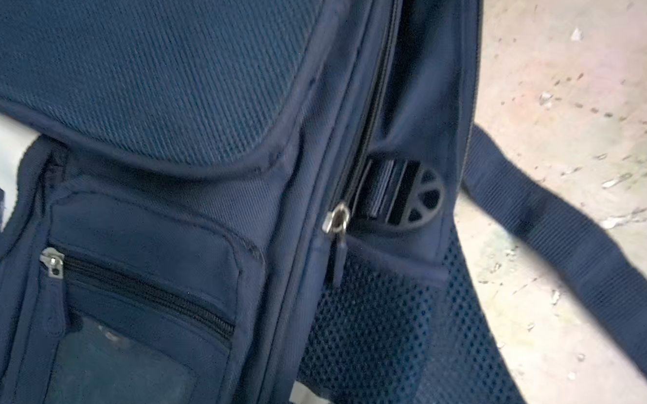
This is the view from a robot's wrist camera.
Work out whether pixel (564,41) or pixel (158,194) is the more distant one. pixel (564,41)
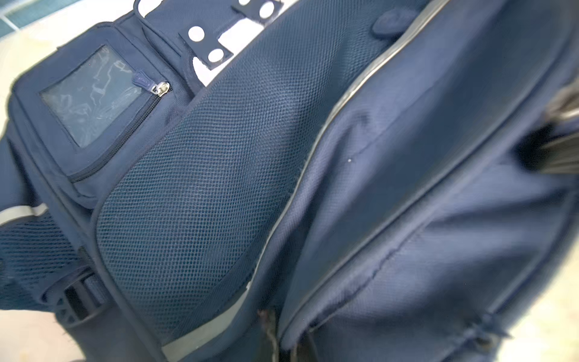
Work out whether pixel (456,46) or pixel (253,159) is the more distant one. pixel (253,159)
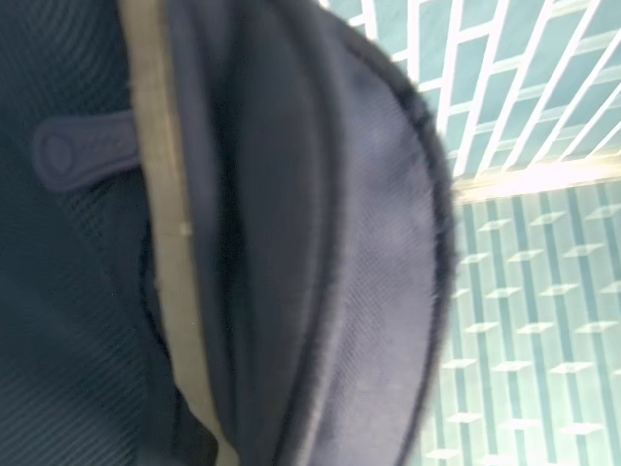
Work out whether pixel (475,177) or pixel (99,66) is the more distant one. pixel (475,177)
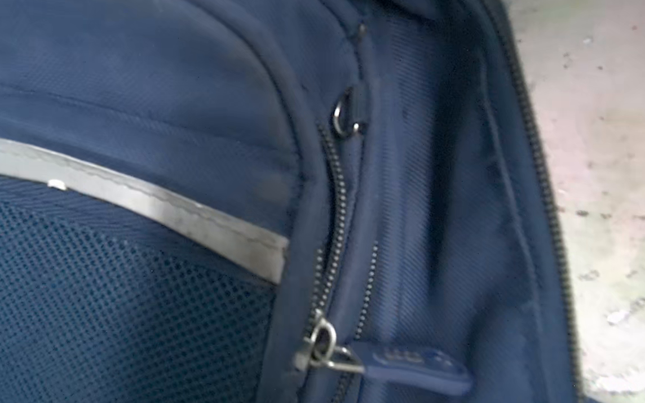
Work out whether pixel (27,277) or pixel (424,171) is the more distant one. pixel (424,171)
